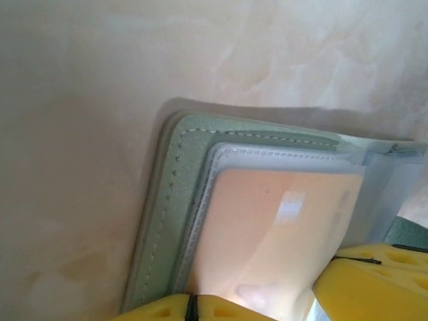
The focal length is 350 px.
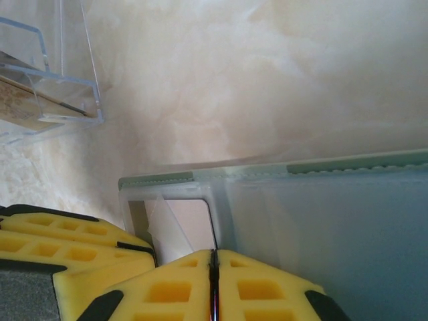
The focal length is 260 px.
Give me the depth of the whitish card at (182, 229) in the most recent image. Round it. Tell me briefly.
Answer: Roughly 0.11 m from the viewpoint.
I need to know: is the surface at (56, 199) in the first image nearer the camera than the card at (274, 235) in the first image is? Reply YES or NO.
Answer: YES
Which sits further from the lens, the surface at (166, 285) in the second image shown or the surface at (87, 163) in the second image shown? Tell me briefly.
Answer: I'd go with the surface at (87, 163) in the second image shown.
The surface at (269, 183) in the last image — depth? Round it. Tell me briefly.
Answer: Looks like 0.08 m.
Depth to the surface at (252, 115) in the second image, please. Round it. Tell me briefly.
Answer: It's roughly 0.08 m from the lens.
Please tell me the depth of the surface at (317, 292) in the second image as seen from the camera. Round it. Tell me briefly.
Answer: About 0.06 m from the camera.
